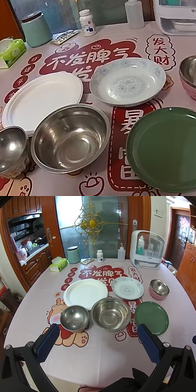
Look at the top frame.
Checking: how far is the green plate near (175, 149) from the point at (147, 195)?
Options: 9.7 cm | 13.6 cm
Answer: 9.7 cm
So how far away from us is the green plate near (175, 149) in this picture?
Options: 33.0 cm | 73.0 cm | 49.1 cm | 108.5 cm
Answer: 33.0 cm
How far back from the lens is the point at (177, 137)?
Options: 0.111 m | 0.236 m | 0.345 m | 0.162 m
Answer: 0.345 m
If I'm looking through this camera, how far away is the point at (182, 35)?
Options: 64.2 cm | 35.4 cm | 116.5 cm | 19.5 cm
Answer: 64.2 cm
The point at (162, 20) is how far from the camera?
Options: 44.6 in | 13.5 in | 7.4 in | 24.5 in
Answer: 24.5 in
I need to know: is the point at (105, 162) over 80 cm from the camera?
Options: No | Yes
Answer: No
